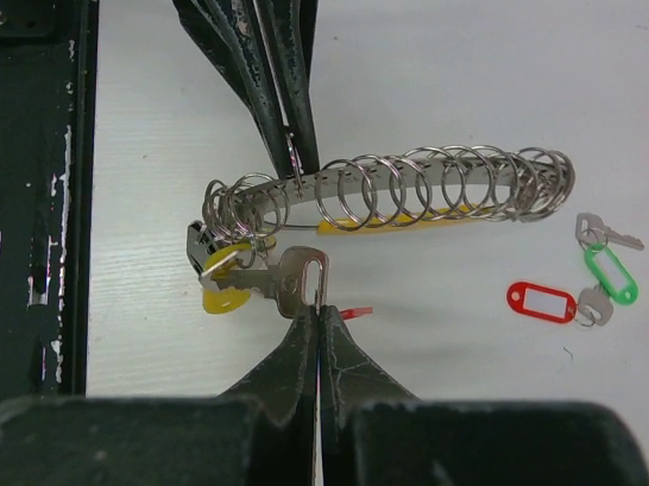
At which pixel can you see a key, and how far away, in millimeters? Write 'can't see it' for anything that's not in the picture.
x=291, y=273, 153 mm
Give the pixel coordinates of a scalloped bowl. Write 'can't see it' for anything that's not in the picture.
can't see it
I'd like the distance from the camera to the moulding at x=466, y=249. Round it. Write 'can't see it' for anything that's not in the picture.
can't see it
